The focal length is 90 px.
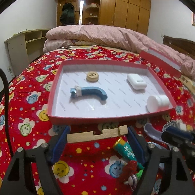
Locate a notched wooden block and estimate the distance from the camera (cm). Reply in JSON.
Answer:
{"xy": [83, 137], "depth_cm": 10.1}

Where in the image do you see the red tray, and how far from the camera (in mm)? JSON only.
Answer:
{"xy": [86, 118], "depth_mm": 125}

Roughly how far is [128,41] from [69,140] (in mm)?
846

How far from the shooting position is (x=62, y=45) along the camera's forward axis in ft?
2.12

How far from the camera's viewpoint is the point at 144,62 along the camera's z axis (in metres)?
0.45

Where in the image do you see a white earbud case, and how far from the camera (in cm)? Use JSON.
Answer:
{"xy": [136, 81], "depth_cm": 21.2}

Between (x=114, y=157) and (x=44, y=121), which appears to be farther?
(x=44, y=121)

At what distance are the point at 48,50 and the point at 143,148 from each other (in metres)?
0.89

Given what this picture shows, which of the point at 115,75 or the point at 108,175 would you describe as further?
the point at 115,75

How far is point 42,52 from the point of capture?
170.0 cm

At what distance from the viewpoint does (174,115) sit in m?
0.18

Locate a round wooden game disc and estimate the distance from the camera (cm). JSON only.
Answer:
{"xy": [92, 76], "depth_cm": 22.1}

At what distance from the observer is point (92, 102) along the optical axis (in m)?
0.18

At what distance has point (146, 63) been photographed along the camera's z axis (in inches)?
17.10

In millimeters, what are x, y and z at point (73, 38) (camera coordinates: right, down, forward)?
(-197, -495, 638)

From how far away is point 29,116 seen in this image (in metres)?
0.15

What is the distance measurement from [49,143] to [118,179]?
4.52 inches

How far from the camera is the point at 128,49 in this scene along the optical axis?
2.288 ft

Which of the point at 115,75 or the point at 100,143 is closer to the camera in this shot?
the point at 100,143

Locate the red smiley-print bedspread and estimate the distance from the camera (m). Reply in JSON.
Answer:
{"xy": [26, 105], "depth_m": 0.160}

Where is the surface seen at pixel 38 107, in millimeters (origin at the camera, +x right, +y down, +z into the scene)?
(-123, 19, 163)

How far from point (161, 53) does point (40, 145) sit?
74.4cm
